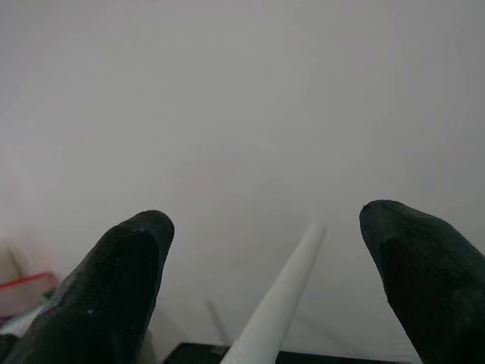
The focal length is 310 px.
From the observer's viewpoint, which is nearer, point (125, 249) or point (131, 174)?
point (125, 249)

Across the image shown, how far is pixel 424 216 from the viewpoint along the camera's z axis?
0.075 m

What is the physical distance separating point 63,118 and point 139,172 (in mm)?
281

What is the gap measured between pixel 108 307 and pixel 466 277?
2.83 inches

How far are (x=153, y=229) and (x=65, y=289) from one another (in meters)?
0.027

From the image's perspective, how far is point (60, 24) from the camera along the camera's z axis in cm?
79.8

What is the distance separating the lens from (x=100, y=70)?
2.590 feet

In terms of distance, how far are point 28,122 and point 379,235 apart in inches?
43.04

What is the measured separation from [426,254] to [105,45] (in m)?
0.891

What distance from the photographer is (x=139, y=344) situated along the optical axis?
7.0cm

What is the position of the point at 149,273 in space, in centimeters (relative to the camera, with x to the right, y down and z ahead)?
(-2.4, 2.3, 7.7)

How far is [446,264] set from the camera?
6.5cm

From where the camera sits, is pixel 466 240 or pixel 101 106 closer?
pixel 466 240

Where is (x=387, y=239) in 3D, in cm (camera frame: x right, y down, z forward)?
(3.8, 1.6, 8.1)

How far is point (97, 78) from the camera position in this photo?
79.3cm

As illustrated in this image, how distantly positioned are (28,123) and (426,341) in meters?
1.117

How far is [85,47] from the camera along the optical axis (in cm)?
79.0

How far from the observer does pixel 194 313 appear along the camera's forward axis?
0.860 meters

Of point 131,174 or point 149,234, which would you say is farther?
point 131,174

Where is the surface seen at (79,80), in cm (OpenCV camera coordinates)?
(-43.6, -26.4, 80.8)

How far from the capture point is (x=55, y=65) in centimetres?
82.4
